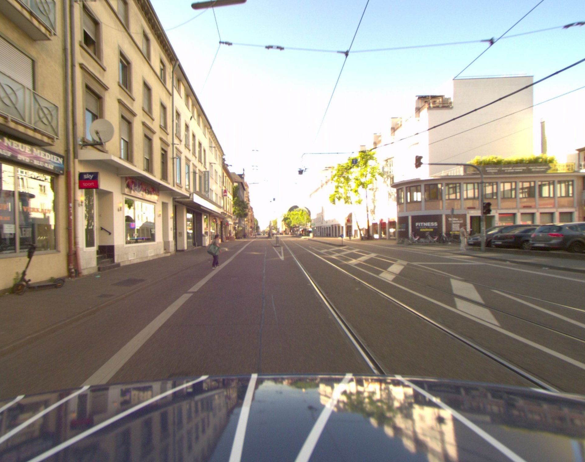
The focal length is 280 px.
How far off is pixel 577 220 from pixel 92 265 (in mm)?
40554

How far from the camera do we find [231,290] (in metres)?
8.10

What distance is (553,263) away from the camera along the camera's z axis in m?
15.1

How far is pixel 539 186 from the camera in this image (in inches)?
1211

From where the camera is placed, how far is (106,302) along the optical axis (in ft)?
20.8

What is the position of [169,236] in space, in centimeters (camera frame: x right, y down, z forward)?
(-809, 36, 1713)

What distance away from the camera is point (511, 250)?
18.7 meters

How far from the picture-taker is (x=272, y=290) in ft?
27.4

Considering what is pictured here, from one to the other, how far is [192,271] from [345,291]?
733 cm

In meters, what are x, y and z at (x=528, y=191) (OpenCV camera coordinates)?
(26.76, -4.52, 36.80)

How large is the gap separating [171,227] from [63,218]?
982 cm

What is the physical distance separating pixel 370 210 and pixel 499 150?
20899 mm

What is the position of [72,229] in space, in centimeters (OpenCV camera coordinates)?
(-707, -5, 802)

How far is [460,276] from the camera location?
1154 cm

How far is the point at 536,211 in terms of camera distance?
30667 mm

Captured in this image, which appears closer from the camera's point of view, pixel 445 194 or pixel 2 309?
pixel 2 309

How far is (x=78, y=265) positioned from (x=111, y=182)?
12.7 feet

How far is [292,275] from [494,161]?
2899cm

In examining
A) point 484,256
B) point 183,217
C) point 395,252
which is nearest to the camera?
point 484,256

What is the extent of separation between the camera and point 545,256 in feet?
51.2

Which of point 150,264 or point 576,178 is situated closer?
point 150,264

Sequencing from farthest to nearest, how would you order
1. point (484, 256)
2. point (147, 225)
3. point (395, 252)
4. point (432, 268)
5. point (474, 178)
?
1. point (474, 178)
2. point (395, 252)
3. point (484, 256)
4. point (147, 225)
5. point (432, 268)

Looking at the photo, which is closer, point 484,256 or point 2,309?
point 2,309
